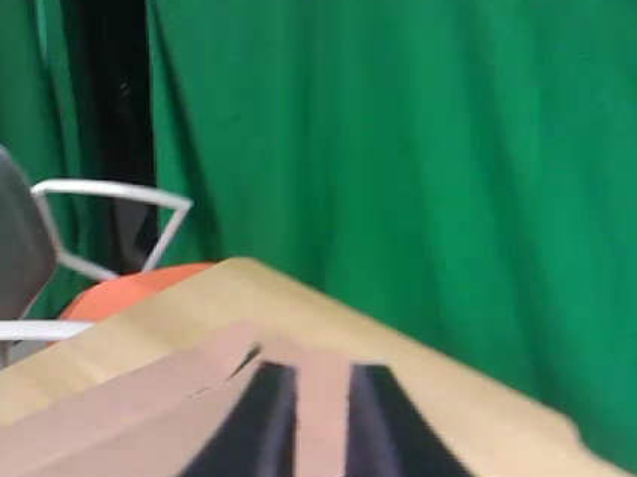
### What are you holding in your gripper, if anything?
Nothing that I can see

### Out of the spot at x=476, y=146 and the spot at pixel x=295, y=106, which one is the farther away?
The spot at pixel x=295, y=106

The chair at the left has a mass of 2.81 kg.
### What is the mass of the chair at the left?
The chair at the left has a mass of 2.81 kg.

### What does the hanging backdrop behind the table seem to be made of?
It seems to be made of fabric.

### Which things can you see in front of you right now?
I can see a green curtain, a light wooden tabletop, a flat pinkish-beige item on it, part of a chair with a pale metal frame, something orange, and dark gripper fingers.

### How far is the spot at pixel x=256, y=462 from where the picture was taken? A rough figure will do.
86 millimeters

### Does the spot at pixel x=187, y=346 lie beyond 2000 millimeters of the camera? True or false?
False

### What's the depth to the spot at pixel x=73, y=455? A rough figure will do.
649 millimeters

